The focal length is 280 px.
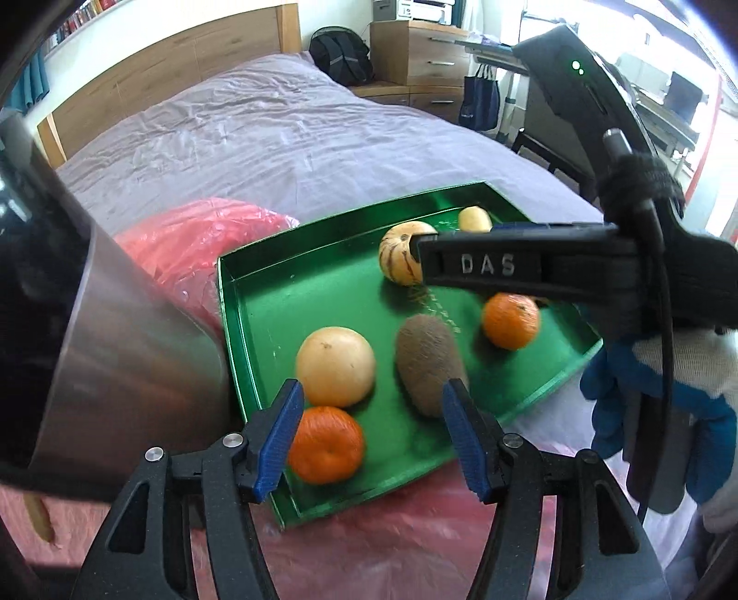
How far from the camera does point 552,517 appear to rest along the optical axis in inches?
4.15

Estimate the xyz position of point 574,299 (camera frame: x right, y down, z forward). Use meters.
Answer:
(0.058, -0.004, 0.065)

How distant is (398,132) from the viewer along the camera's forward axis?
458mm

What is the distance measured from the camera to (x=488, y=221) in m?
0.250

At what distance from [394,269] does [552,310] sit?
0.152 metres

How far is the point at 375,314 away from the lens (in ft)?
0.730

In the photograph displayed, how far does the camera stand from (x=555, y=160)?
28.66 inches

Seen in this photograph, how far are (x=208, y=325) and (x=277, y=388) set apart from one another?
0.071m

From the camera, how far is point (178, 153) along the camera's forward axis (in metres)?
0.483

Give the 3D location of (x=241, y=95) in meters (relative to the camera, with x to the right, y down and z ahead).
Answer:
(-0.471, -0.793, 0.732)

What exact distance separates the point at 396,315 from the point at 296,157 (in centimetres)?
32.5

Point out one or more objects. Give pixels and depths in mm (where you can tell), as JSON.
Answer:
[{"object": "pale round fruit", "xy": [336, 373], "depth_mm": 160}, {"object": "metal cylinder", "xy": [102, 351]}, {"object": "kiwi", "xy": [430, 365], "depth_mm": 167}, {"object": "mandarin", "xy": [326, 444], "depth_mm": 135}]

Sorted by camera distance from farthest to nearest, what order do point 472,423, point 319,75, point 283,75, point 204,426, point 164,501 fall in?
1. point 319,75
2. point 283,75
3. point 204,426
4. point 472,423
5. point 164,501

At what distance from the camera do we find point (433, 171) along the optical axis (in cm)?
34.4

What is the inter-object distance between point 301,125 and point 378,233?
15.83 inches

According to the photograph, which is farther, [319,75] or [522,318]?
[319,75]

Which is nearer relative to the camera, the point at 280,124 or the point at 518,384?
the point at 518,384

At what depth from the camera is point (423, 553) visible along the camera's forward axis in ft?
0.382
